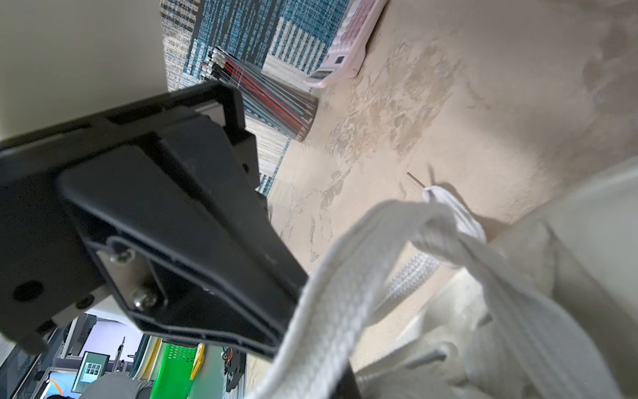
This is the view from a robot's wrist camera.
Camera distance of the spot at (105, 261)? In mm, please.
Approximately 92 mm
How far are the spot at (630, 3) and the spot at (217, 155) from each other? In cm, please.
Approximately 18.2 cm
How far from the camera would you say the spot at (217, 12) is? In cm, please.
Approximately 59.8 cm
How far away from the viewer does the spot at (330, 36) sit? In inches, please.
Approximately 25.3 in
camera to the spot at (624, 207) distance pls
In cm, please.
Approximately 7.0 cm
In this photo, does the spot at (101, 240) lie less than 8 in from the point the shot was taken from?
Yes
